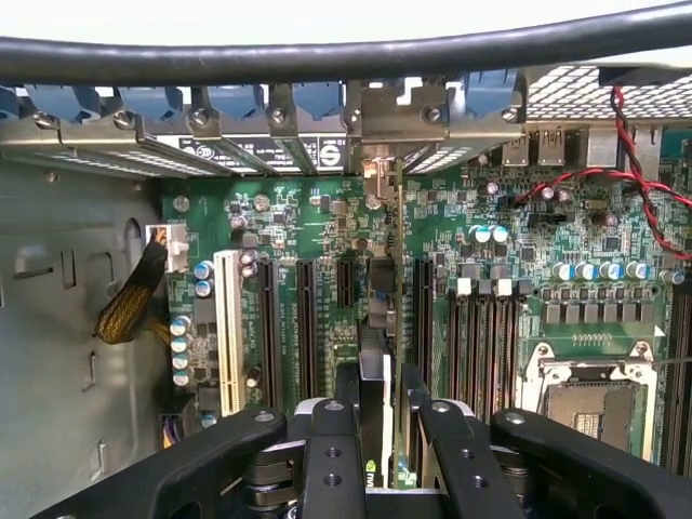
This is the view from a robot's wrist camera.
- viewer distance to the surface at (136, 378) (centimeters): 21
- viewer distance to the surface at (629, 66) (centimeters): 8
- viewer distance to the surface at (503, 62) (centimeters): 7
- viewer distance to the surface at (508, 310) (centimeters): 23
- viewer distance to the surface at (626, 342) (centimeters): 23
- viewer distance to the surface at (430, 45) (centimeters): 7
